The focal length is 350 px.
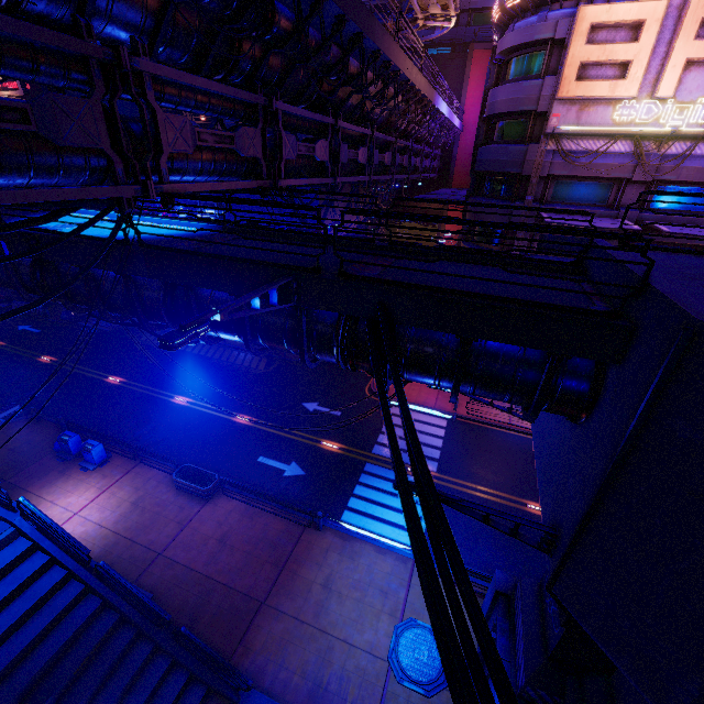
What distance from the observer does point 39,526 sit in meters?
11.0

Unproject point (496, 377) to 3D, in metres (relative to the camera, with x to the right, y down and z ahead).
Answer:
(2.81, 0.50, 6.84)

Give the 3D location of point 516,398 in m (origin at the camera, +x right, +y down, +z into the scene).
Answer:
(3.26, 0.93, 6.97)

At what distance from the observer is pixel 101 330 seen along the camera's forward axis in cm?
3341

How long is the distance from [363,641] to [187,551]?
799 centimetres

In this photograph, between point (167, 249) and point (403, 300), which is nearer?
point (403, 300)

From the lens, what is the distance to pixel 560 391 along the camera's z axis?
652 cm

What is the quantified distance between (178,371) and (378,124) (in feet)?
73.7

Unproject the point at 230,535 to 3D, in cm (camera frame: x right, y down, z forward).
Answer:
(-540, 814, 1564)

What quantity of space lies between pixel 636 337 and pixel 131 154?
981cm

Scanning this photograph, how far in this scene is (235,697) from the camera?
10.7 m

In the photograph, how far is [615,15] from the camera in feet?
50.4

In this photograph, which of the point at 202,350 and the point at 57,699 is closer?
the point at 57,699

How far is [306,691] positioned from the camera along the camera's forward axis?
1114cm

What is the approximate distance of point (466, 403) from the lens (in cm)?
2378

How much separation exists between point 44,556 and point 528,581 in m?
15.0

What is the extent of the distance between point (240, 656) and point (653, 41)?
1155 inches

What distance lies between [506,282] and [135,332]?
35.8m

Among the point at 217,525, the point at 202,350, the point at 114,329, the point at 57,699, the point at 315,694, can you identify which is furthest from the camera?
the point at 114,329

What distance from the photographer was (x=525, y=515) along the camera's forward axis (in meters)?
17.4

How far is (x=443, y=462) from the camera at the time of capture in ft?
66.7

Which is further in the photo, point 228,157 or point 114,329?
point 114,329

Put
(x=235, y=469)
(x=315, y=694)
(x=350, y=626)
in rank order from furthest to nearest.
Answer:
(x=235, y=469) > (x=350, y=626) > (x=315, y=694)
